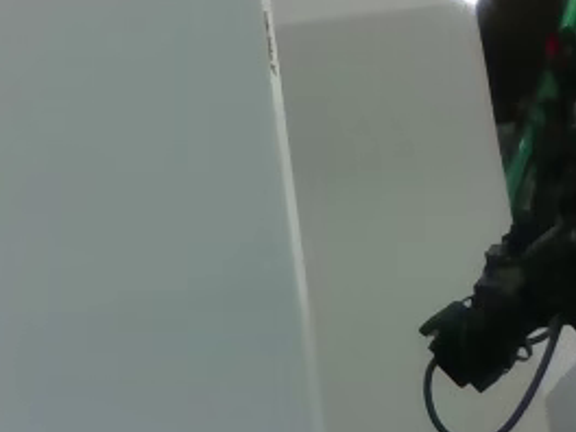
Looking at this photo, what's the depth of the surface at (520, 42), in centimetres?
~530 centimetres
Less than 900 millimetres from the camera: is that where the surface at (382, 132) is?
no
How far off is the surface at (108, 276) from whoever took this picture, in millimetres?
~860 millimetres
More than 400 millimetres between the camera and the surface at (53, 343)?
yes
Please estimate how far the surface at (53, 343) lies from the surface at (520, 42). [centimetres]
~463 centimetres
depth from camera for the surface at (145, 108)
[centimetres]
~90 centimetres
